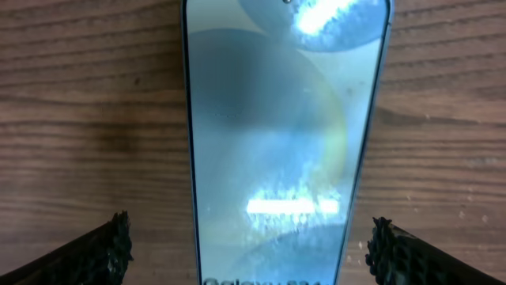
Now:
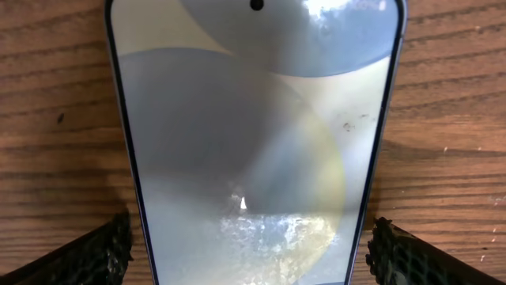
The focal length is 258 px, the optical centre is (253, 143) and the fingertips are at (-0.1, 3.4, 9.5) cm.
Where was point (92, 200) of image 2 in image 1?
[150, 148]
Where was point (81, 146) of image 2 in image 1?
[149, 103]
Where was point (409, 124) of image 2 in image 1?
[398, 95]
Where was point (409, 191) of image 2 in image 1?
[398, 151]
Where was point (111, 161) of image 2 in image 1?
[169, 116]
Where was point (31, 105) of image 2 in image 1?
[118, 71]
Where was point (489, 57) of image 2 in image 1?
[459, 43]
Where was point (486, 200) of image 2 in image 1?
[463, 162]
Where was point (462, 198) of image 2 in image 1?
[442, 159]
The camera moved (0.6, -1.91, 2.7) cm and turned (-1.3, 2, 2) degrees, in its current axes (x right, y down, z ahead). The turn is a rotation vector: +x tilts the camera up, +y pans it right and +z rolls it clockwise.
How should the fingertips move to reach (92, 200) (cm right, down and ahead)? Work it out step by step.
In image 1: (150, 148)
Lens distortion: small
Corrected for the turn = (150, 148) rotated by (1.3, -2, -2) degrees = (140, 146)
Parallax in y = 146 - 200 = -54 px
Pixels from centre = 146 - 143 = 3 px
Depth = (focal length * move down - pixels from centre * move ahead) / parallax = (258 * (-1.91) - 3 * 2.7) / (-54) = (-492.78 - 8.1) / (-54) = -500.88 / (-54) = 9.3 cm
Right of the camera = (x - centre x) * depth / focal length = (92 - 253) * 9.3 / 258 = -5.8 cm
Down from the camera = (y - centre y) * depth / focal length = (200 - 143) * 9.3 / 258 = 2.1 cm
From the fingertips = (right, down, depth) - fingertips = (-5.8, 2.1, 9.3) - (-0.1, 3.4, 9.5) = (-5.7, -1.3, -0.2) cm
If I closed now, would that point be between the fingertips? no
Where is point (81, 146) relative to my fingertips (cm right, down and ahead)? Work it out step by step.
In image 1: (149, 103)
Lens distortion: small
Corrected for the turn = (149, 103) rotated by (1.3, -2, -2) degrees = (137, 100)
Parallax in x = 137 - 81 = 56 px
Pixels from centre = 137 - 253 = -116 px
Depth = (focal length * move right - pixels from centre * move ahead) / parallax = (258 * 0.6 - (-116) * 2.7) / 56 = (154.8 - (-313.2)) / 56 = 468 / 56 = 8.4 cm
Right of the camera = (x - centre x) * depth / focal length = (81 - 253) * 8.4 / 258 = -5.6 cm
Down from the camera = (y - centre y) * depth / focal length = (146 - 143) * 8.4 / 258 = 0.1 cm
From the fingertips = (right, down, depth) - fingertips = (-5.6, 0.1, 8.4) - (-0.1, 3.4, 9.5) = (-5.5, -3.3, -1.1) cm
If I closed now, would that point be between the fingertips? no
